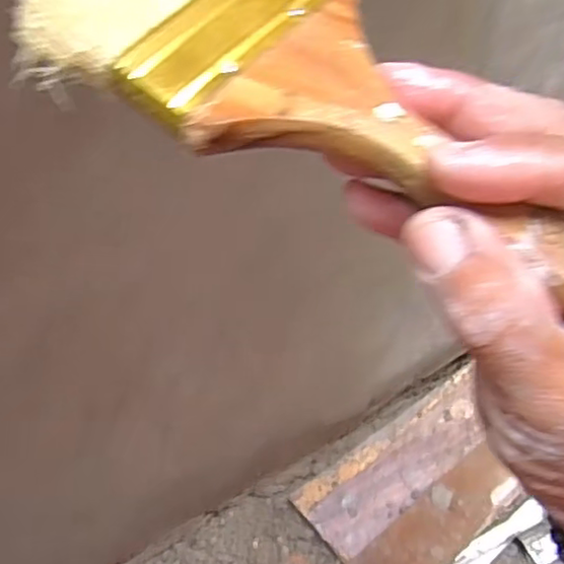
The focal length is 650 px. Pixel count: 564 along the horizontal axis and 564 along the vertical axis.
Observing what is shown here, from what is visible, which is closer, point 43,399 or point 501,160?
point 501,160

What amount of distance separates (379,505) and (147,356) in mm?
379

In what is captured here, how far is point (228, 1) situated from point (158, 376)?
31.1 cm

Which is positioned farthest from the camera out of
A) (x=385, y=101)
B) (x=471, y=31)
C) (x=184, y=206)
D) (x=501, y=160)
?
(x=471, y=31)

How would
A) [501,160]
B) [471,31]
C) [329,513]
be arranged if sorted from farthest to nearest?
[329,513] > [471,31] > [501,160]

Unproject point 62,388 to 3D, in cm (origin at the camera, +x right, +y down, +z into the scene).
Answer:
(-13.7, 6.6, 39.9)

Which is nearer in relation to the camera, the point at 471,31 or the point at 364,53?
the point at 364,53

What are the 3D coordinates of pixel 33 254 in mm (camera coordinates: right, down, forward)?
(-121, -14, 312)

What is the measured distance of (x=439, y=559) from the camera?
0.612 metres

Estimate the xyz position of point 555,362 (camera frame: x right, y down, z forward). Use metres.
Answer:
(0.063, 0.019, 0.153)

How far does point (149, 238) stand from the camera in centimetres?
34.5

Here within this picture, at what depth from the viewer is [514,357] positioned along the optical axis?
5.97 inches

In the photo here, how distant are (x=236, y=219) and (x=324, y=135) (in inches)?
7.74

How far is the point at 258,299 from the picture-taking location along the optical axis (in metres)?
0.429

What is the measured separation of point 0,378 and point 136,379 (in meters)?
0.097

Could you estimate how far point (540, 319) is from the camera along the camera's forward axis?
0.150 meters

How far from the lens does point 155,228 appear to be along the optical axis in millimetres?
342

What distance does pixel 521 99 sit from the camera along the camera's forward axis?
0.178 meters

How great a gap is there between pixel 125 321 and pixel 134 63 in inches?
9.28

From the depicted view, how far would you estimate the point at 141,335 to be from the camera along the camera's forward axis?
40.4cm

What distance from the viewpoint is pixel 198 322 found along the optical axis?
16.60 inches

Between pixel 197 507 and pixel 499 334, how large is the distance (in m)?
0.585

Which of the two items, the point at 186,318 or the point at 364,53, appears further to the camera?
the point at 186,318
